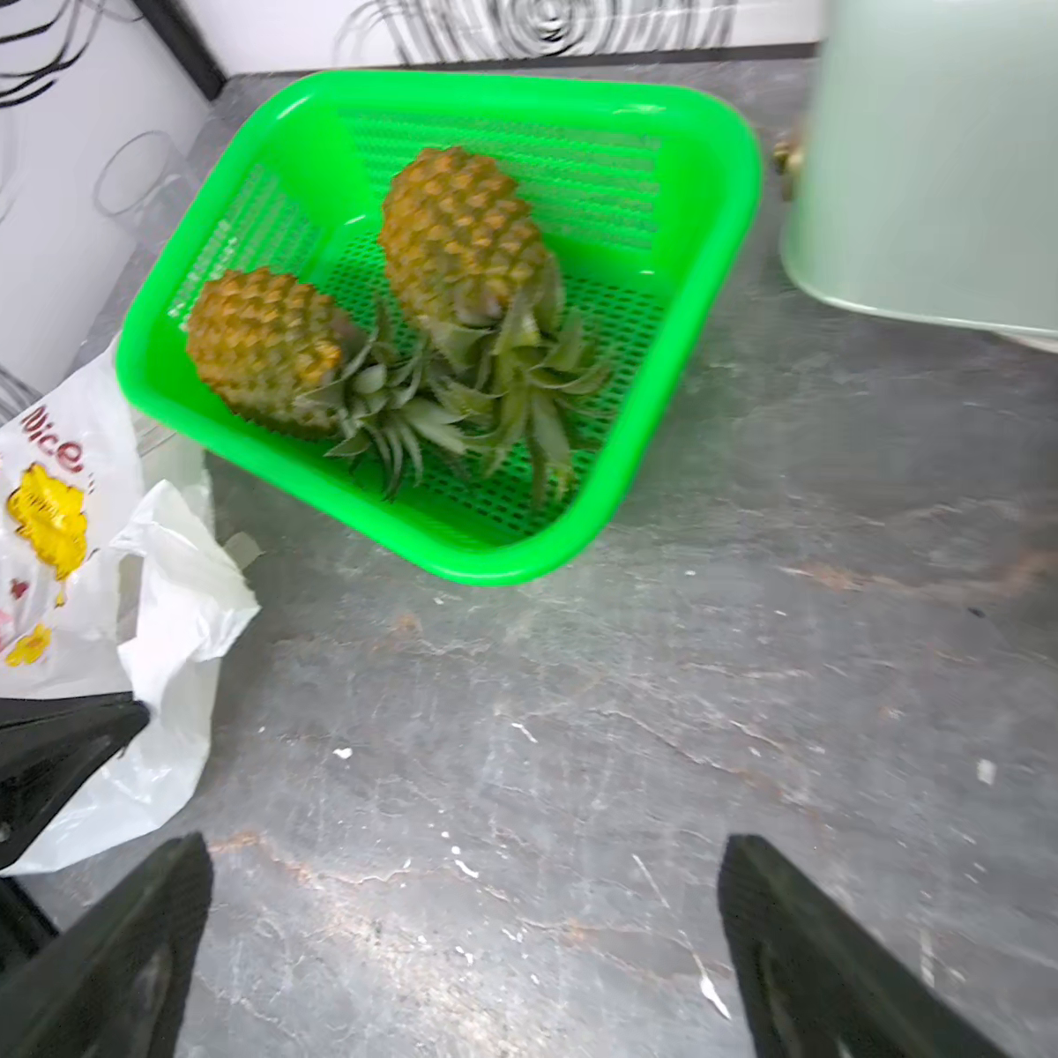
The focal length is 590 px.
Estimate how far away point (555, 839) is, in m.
0.31
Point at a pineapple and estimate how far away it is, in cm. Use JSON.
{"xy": [309, 376], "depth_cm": 36.2}
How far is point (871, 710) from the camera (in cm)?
27.7
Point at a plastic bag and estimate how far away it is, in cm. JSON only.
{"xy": [3, 611], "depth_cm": 46.6}
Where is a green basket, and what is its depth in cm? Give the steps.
Location: (632, 163)
Edges: (323, 510), (539, 77)
Apparent size = √((539 − 323)² + (510 − 77)²) = 484 px
True size ≈ 26.6 cm
Depth = focal length × true size / apparent size = 590 × 26.6 / 484 = 32.4 cm
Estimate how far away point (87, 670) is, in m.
0.41
